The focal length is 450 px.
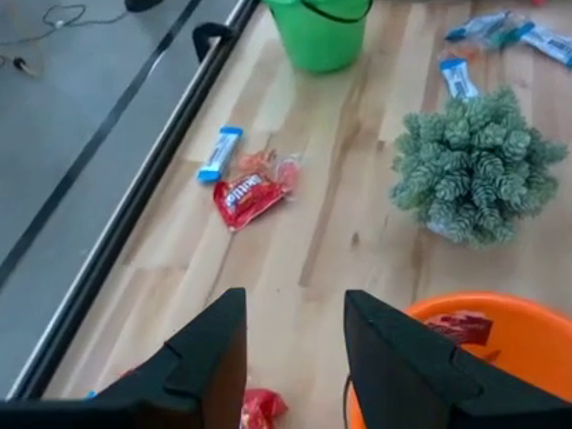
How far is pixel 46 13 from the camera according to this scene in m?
2.822

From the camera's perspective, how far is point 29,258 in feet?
5.500

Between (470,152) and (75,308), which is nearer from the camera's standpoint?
(470,152)

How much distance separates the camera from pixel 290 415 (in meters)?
0.402

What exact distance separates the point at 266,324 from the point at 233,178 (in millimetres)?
208

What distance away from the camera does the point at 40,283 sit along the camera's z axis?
1.594 m

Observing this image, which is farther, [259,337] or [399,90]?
[399,90]

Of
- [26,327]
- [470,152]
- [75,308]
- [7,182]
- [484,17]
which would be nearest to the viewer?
[470,152]

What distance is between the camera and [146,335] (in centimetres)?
47.0

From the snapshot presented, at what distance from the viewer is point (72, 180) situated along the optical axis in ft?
6.221

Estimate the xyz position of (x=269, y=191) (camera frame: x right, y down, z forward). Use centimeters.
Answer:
(-2.1, -2.8, 54.3)

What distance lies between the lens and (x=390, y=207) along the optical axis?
0.520 m

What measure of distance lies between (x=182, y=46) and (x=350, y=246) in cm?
216.3

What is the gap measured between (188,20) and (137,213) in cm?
223.4

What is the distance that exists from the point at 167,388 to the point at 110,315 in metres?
0.479

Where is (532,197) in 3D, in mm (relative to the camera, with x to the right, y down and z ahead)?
(202, -13, 379)

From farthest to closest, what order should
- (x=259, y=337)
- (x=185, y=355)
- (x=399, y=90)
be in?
(x=399, y=90) → (x=259, y=337) → (x=185, y=355)

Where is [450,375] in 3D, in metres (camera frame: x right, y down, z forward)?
(0.024, 0.024, 0.066)

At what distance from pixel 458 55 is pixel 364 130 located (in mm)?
186

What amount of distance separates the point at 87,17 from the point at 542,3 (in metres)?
2.723

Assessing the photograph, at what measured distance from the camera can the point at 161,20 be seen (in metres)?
2.538

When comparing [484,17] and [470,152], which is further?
[484,17]

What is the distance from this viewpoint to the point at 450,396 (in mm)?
61
